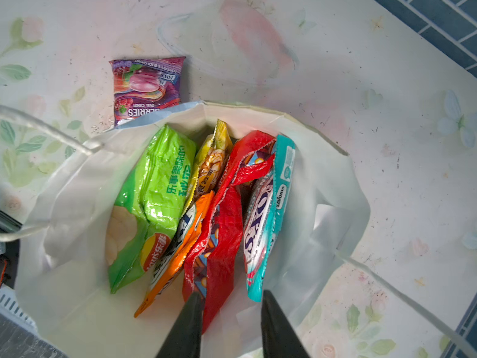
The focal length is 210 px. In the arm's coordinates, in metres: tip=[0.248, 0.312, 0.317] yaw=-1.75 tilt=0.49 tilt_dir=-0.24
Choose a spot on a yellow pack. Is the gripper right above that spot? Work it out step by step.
Yellow pack: at (212, 163)
Where the gripper would land: (222, 241)
Offset right in the picture ≈ -0.010 m
Offset up in the picture ≈ 0.076 m
Picture right, in the arm's axes = (cos(yaw), sin(yaw)) = (cos(-1.75), sin(-1.75)) = (-0.178, -0.984)
Picture up, in the arm's axes = (-sin(yaw), cos(yaw)) = (0.984, -0.178)
Move = offset right × picture right + offset up × picture up = -0.010 × (-0.178, -0.984) + 0.076 × (0.984, -0.178) = (0.077, -0.004) m
Target = tip + move = (0.248, 0.312) + (0.077, -0.004) = (0.325, 0.308) m
Distance to move = √(0.077² + (-0.004)²) = 0.077 m
Lined up (within 0.02 m)? 0.077 ≥ 0.02, so no
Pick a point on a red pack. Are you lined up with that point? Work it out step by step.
Red pack: at (225, 234)
Where the gripper would land: (222, 241)
Offset right in the picture ≈ 0.003 m
Offset up in the picture ≈ 0.007 m
Picture right, in the arm's axes = (cos(yaw), sin(yaw)) = (cos(-1.75), sin(-1.75)) = (-0.178, -0.984)
Picture up, in the arm's axes = (-sin(yaw), cos(yaw)) = (0.984, -0.178)
Move = offset right × picture right + offset up × picture up = 0.003 × (-0.178, -0.984) + 0.007 × (0.984, -0.178) = (0.006, -0.004) m
Target = tip + move = (0.248, 0.312) + (0.006, -0.004) = (0.254, 0.308) m
Distance to move = √(0.006² + (-0.004)²) = 0.007 m
Lined up (within 0.02 m)? 0.007 < 0.02, so yes
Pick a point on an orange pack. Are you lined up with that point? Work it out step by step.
Orange pack: at (180, 246)
Where the gripper would land: (222, 241)
Offset right in the picture ≈ -0.042 m
Offset up in the picture ≈ -0.006 m
Picture right, in the arm's axes = (cos(yaw), sin(yaw)) = (cos(-1.75), sin(-1.75)) = (-0.178, -0.984)
Picture up, in the arm's axes = (-sin(yaw), cos(yaw)) = (0.984, -0.178)
Move = offset right × picture right + offset up × picture up = -0.042 × (-0.178, -0.984) + (-0.006) × (0.984, -0.178) = (0.002, 0.042) m
Target = tip + move = (0.248, 0.312) + (0.002, 0.042) = (0.250, 0.354) m
Distance to move = √(0.002² + 0.042²) = 0.042 m
Lined up (within 0.02 m)? 0.042 ≥ 0.02, so no
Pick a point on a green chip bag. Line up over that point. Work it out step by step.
Green chip bag: at (152, 195)
Where the gripper would land: (222, 241)
Offset right in the picture ≈ -0.071 m
Offset up in the picture ≈ 0.042 m
Picture right, in the arm's axes = (cos(yaw), sin(yaw)) = (cos(-1.75), sin(-1.75)) = (-0.178, -0.984)
Picture up, in the arm's axes = (-sin(yaw), cos(yaw)) = (0.984, -0.178)
Move = offset right × picture right + offset up × picture up = -0.071 × (-0.178, -0.984) + 0.042 × (0.984, -0.178) = (0.054, 0.062) m
Target = tip + move = (0.248, 0.312) + (0.054, 0.062) = (0.302, 0.374) m
Distance to move = √(0.054² + 0.062²) = 0.082 m
Lined up already (within 0.02 m)? 0.082 ≥ 0.02, so no
